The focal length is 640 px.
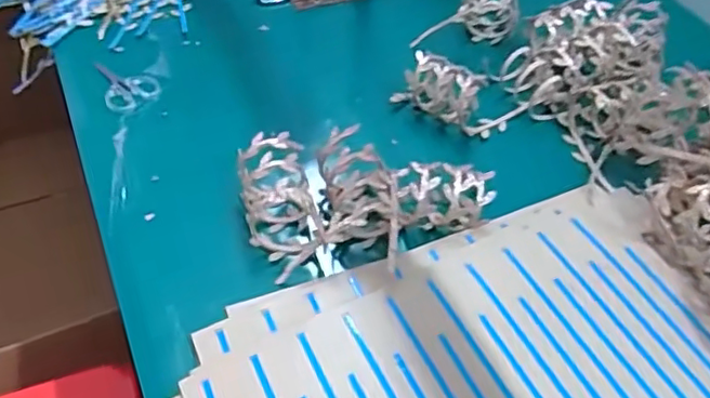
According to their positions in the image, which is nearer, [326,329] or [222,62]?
[326,329]

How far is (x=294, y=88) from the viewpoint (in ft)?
2.801

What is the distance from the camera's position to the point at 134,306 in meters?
0.643

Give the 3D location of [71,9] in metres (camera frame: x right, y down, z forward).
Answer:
(-0.409, -0.275, 0.922)

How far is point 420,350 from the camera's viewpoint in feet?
1.906

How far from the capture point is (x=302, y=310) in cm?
60.5

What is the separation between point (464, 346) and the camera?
579 mm

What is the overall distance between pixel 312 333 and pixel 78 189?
4.099 feet

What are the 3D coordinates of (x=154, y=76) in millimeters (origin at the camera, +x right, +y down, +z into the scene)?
(-267, -163, 849)

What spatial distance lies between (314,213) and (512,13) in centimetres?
44.5

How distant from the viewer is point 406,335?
1.929 feet

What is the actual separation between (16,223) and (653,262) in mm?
1485

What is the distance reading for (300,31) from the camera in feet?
3.083

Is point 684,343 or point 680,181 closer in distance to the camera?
point 684,343

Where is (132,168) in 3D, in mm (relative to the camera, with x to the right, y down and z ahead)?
(-261, -36, 748)

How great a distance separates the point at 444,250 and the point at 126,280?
1.089 feet

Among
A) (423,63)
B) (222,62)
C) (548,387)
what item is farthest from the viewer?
(222,62)

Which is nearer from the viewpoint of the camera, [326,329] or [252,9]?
[326,329]

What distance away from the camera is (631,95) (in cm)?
77.7

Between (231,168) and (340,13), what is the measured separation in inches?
14.08

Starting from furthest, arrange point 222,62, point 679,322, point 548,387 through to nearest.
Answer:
point 222,62
point 679,322
point 548,387

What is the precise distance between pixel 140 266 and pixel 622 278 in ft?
1.633

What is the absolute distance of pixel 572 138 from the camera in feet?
2.665
